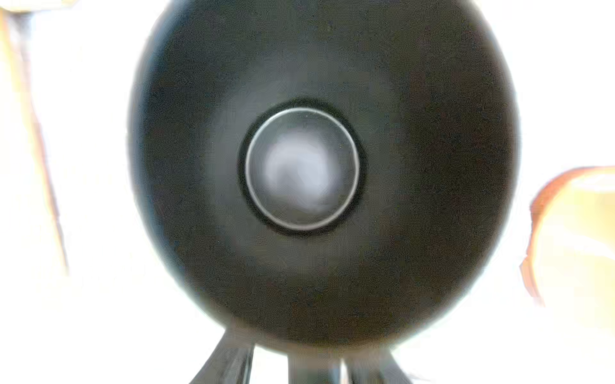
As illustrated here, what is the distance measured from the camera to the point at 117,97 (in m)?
0.137

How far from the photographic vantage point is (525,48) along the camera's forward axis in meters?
0.148

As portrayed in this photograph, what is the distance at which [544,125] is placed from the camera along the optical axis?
151 mm

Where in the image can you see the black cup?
(316, 166)

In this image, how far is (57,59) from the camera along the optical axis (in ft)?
0.441

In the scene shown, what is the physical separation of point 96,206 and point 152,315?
7.6cm

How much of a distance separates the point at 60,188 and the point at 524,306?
32.5cm

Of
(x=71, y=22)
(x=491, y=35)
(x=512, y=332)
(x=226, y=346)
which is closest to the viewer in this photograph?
(x=491, y=35)

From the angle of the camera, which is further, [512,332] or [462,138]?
[512,332]

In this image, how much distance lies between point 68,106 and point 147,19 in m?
0.072

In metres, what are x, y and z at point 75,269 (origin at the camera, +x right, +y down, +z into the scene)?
(-0.145, 0.050, 0.140)

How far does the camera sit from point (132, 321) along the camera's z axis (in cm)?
14.3

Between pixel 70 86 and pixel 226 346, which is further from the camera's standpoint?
pixel 70 86

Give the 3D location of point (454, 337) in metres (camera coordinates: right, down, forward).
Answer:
(0.110, 0.100, 0.153)

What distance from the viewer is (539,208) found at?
14.4 cm

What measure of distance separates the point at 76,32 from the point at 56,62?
22 mm

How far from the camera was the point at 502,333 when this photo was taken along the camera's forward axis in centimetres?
15.5

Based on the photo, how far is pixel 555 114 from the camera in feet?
0.496
